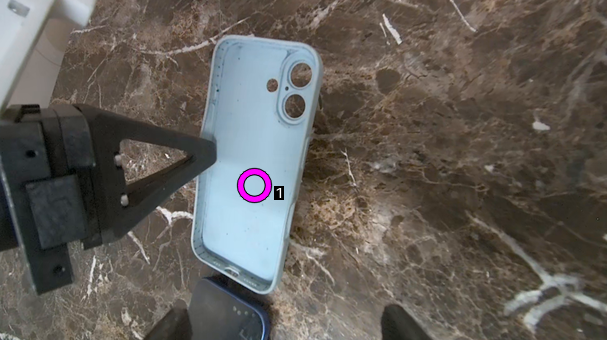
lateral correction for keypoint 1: Left.
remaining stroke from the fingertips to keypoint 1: 9.7 centimeters.
